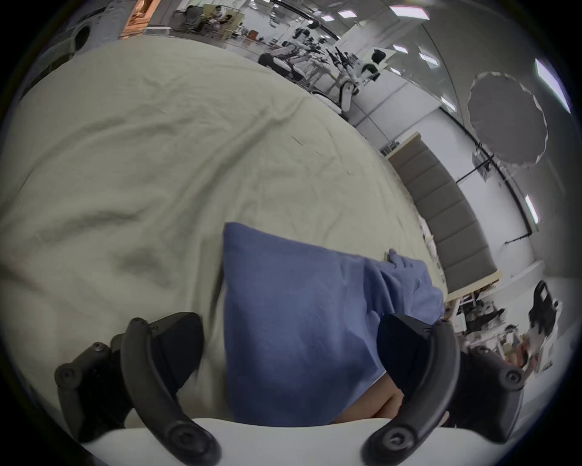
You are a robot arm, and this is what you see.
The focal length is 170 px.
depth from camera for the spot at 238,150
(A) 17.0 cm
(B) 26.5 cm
A
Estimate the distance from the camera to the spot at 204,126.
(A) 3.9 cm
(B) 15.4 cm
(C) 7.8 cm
B
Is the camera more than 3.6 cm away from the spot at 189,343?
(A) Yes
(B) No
A
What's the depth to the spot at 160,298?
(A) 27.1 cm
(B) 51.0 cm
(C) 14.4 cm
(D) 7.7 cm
D
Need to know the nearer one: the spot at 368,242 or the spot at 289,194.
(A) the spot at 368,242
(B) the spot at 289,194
B
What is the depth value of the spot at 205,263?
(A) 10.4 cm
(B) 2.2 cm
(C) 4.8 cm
A
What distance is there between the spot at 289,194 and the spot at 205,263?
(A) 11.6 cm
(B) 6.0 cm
A
